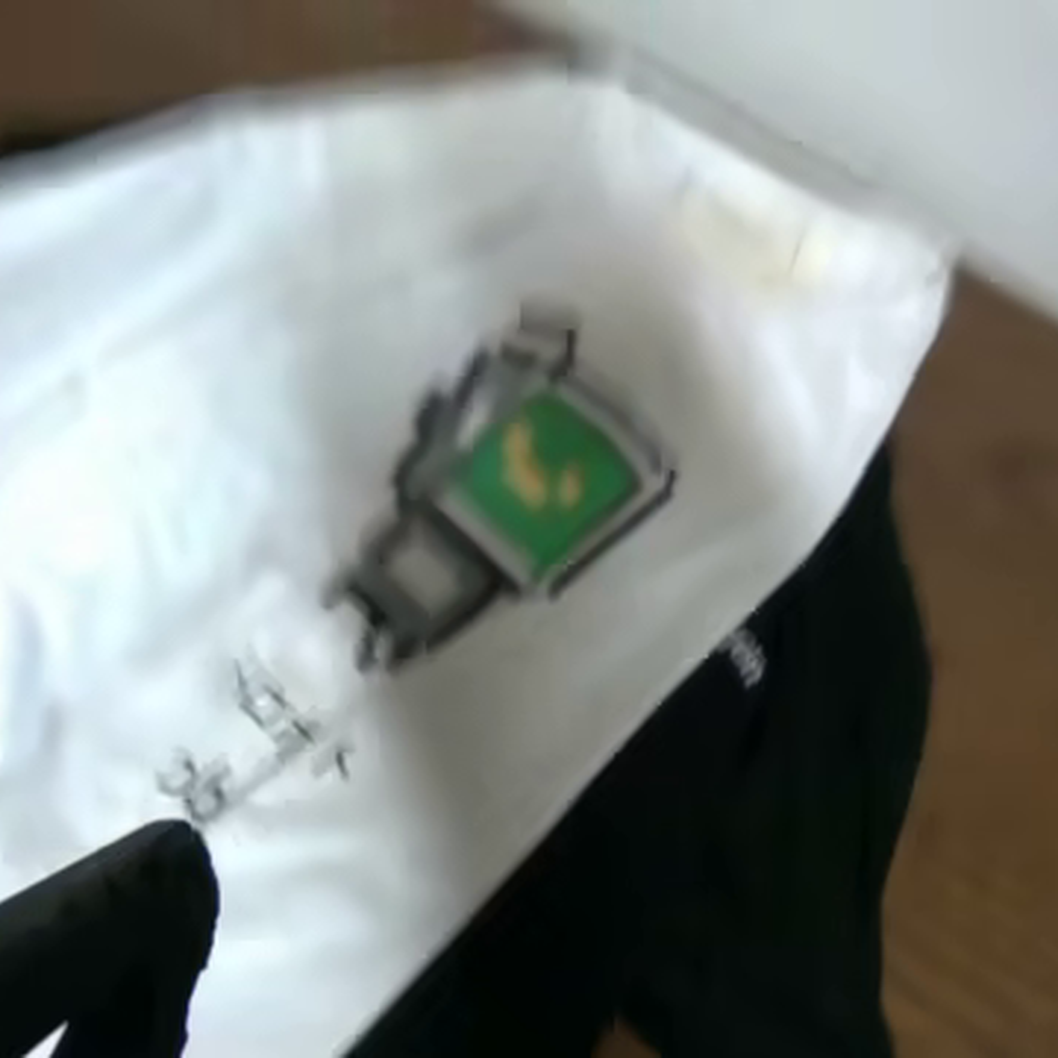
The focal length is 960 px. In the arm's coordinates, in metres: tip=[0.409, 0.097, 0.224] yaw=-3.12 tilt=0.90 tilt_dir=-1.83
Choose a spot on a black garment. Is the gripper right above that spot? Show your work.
Black garment: pixel (824, 824)
Where the gripper would land: (421, 904)
Offset right in the image: about 0.134 m
Offset up in the image: about 0.028 m
Image right, in the arm's axes = (cos(yaw), sin(yaw)) = (cos(-3.12), sin(-3.12)) = (-1.000, -0.022)
Image up, in the arm's axes = (-sin(yaw), cos(yaw)) = (0.022, -1.000)
Move = offset right * image right + offset up * image up = 0.134 * (-1.000, -0.022) + 0.028 * (0.022, -1.000) = (-0.133, -0.031) m
Goal = tip + move = (0.409, 0.097) + (-0.133, -0.031) = (0.276, 0.066) m
Length of the move = sqrt((-0.133)^2 + (-0.031)^2) = 0.137 m
Lined up (within 0.02 m)? 0.137 >= 0.02, so no
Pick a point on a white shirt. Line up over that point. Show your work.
White shirt: pixel (310, 383)
Where the gripper would land: (421, 904)
Offset right in the image: about -0.056 m
Offset up in the image: about 0.168 m
Image right, in the arm's axes = (cos(yaw), sin(yaw)) = (cos(-3.12), sin(-3.12)) = (-1.000, -0.022)
Image up, in the arm's axes = (-sin(yaw), cos(yaw)) = (0.022, -1.000)
Move = offset right * image right + offset up * image up = -0.056 * (-1.000, -0.022) + 0.168 * (0.022, -1.000) = (0.060, -0.167) m
Goal = tip + move = (0.409, 0.097) + (0.060, -0.167) = (0.469, -0.070) m
Length of the move = sqrt(0.060^2 + (-0.167)^2) = 0.177 m
Already lined up (within 0.02 m)? 0.177 >= 0.02, so no
